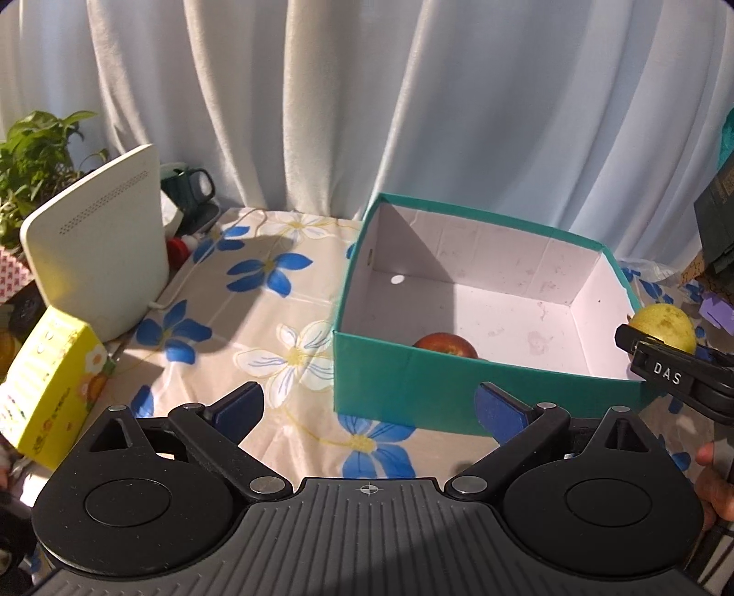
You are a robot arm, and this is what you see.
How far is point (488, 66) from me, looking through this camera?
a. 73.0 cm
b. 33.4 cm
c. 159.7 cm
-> b
